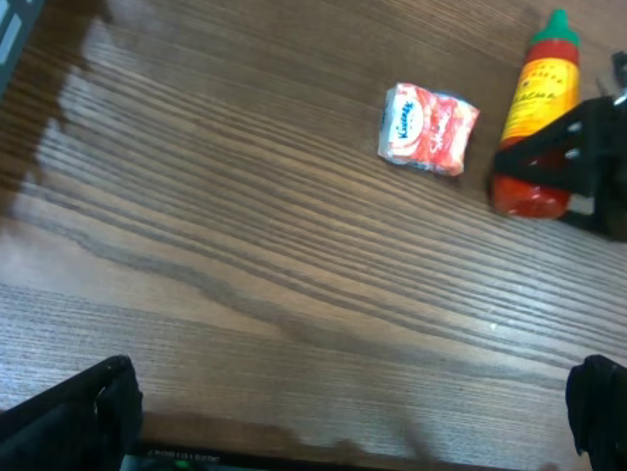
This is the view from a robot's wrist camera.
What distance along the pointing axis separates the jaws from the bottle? approximately 11.0 in
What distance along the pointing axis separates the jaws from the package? approximately 10.3 in
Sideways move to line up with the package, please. right 2.0 in
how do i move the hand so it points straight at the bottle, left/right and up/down right 5.6 in and up 0.1 in
